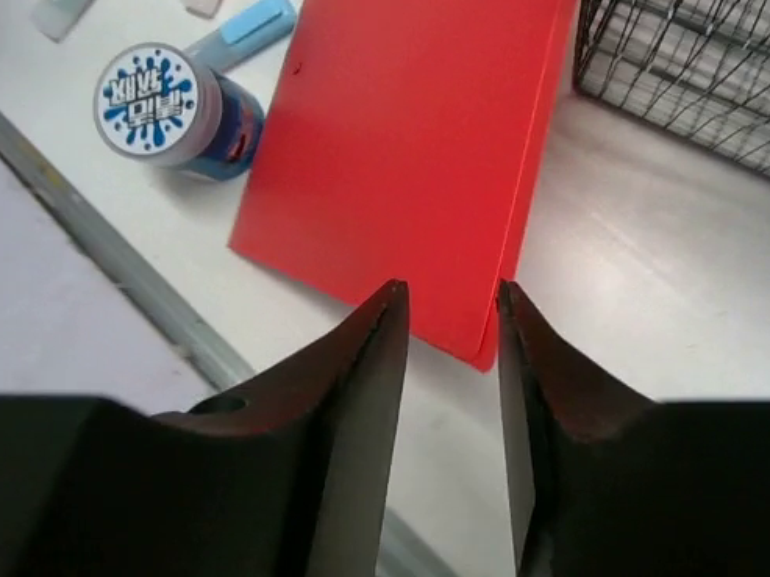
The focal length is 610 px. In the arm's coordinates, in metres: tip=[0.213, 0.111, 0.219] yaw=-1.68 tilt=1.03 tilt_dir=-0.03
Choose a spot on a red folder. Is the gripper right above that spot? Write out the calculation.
Red folder: pixel (403, 144)
Where the gripper would land: (475, 299)
Error right in the image ≈ -0.035 m
Error up in the image ≈ 0.063 m
Image right, in the arm's axes = (cos(yaw), sin(yaw)) = (cos(-1.68), sin(-1.68)) = (-0.109, -0.994)
Image up, in the arm's axes = (-sin(yaw), cos(yaw)) = (0.994, -0.109)
Move = error right × image right + error up × image up = -0.035 × (-0.109, -0.994) + 0.063 × (0.994, -0.109) = (0.066, 0.028) m
Goal = tip + move = (0.213, 0.111) + (0.066, 0.028) = (0.279, 0.139) m
Distance to move = √(0.066² + 0.028²) = 0.072 m
Lined up (within 0.02 m)? 0.072 ≥ 0.02, so no
